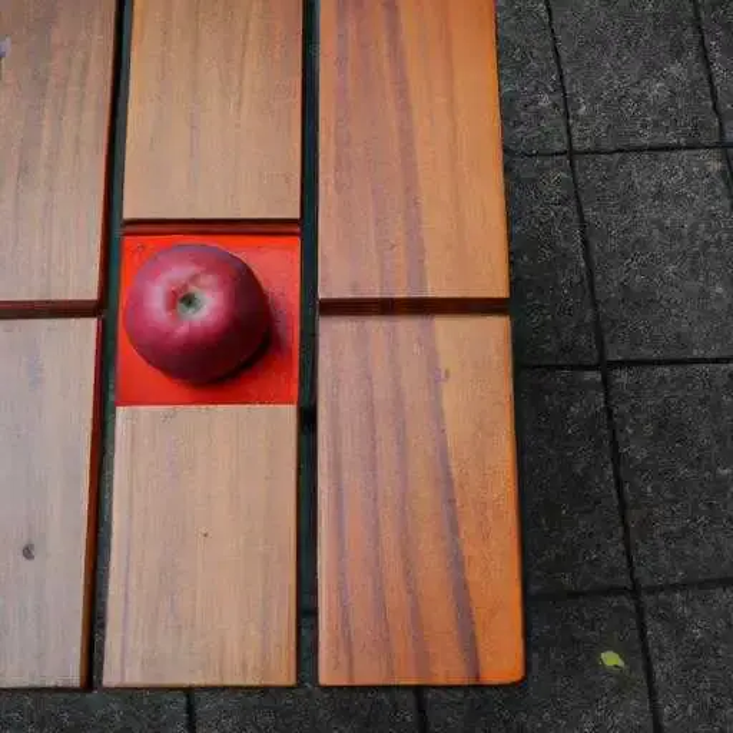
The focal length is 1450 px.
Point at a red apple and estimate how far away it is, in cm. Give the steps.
Pixel: (196, 312)
Edges: (126, 301), (268, 325)
Apparent size = sqrt((268 - 126)**2 + (325 - 301)**2) = 144 px
Physical size ~ 8.0 cm
Depth = focal length * physical size / apparent size = 1450 * 8.0 / 144 = 80.6 cm
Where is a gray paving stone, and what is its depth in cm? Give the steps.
Pixel: (569, 484)
Edges: (557, 372), (577, 590)
Apparent size = sqrt((577 - 557)**2 + (590 - 372)**2) = 219 px
Physical size ~ 17.1 cm
Depth = focal length * physical size / apparent size = 1450 * 17.1 / 219 = 113.2 cm
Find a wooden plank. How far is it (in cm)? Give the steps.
Pixel: (418, 503)
Edges: (413, 317), (421, 683)
Apparent size = sqrt((421 - 413)**2 + (683 - 317)**2) = 366 px
Physical size ~ 21.0 cm
Depth = focal length * physical size / apparent size = 1450 * 21.0 / 366 = 83.2 cm
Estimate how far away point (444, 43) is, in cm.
91.1
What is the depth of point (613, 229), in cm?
121.0
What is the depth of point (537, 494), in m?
1.132
